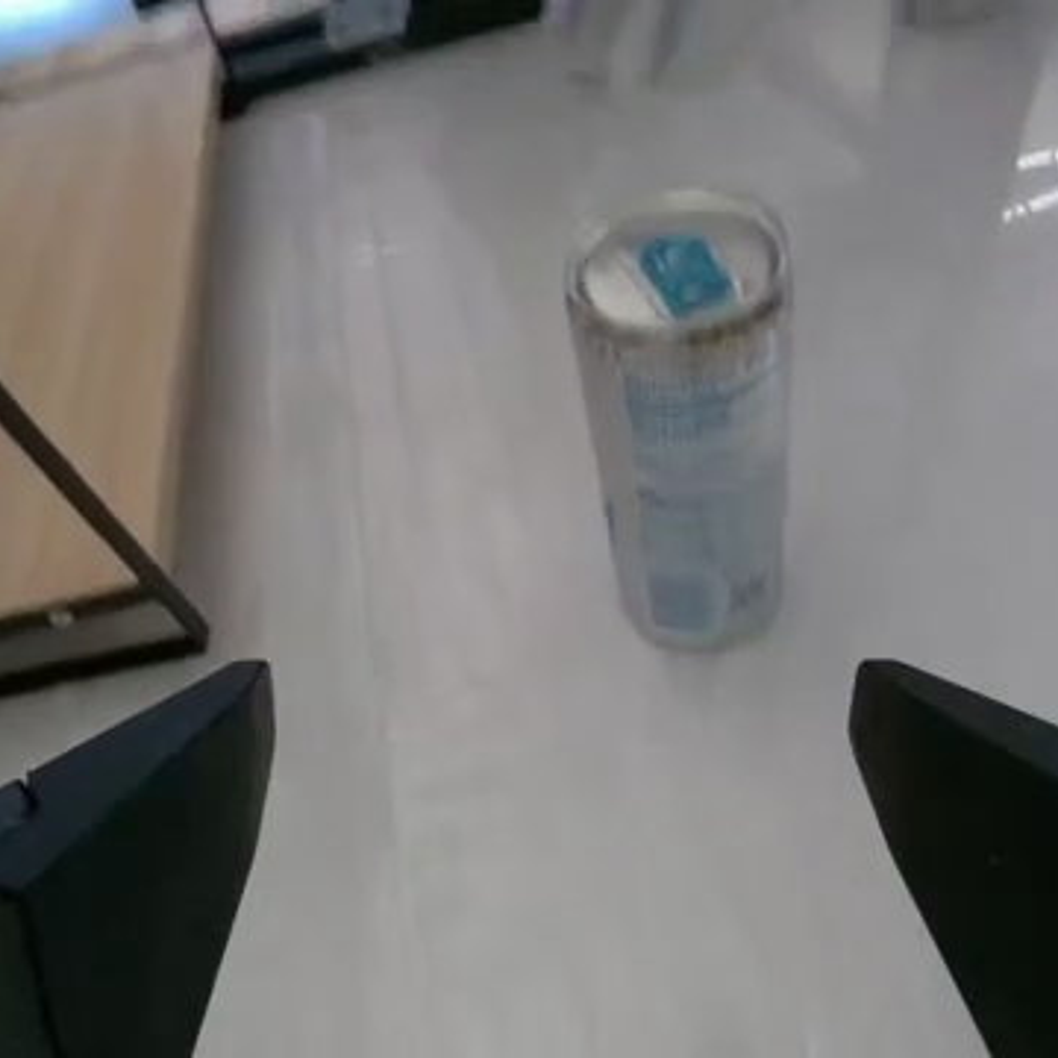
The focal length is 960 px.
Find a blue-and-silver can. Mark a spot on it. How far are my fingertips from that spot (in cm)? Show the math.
Where the fingertips would meet: pixel (564, 705), depth ≈ 11.0 cm
Blue-and-silver can: pixel (689, 415), depth ≈ 22.2 cm
Ahead = object depth - fingertip depth = 22.2 - 11.0 = 11.2 cm
Right of the fingertips ≈ 4.0 cm
Down from the fingertips ≈ -4.8 cm
Total distance = √(ahead² + right² + down²) = √(11.2² + 4.0² + (-4.8)²) = 12.8 cm
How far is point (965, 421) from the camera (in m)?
0.34
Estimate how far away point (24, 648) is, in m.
0.34
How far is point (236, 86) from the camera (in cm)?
58.7
